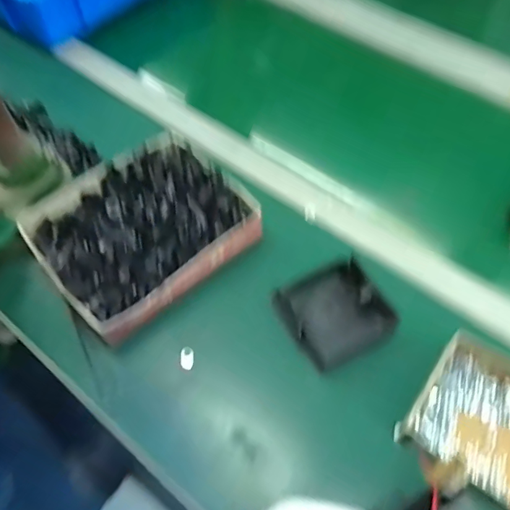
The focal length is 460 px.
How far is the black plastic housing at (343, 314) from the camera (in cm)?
43.9
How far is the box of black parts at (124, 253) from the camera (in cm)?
48.7
